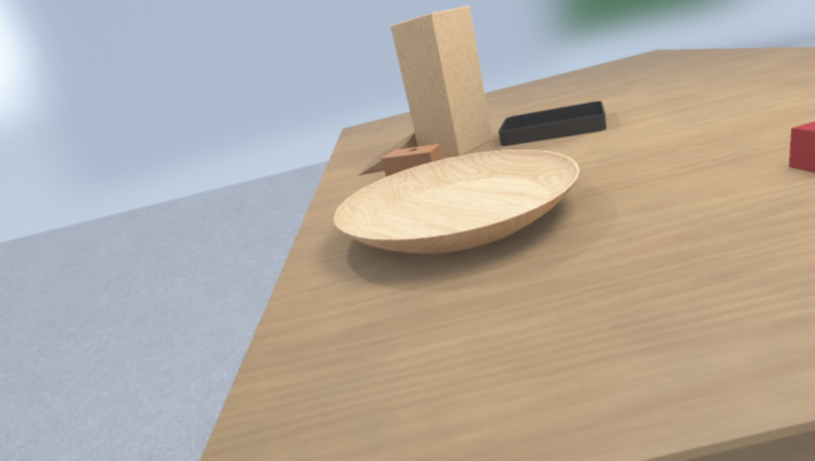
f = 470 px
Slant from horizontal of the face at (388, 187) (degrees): 45
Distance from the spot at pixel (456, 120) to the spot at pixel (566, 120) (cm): 17.0
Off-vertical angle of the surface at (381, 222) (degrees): 90
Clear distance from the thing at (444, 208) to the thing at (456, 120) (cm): 12.1
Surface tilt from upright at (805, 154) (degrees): 0
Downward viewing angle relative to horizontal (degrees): 21
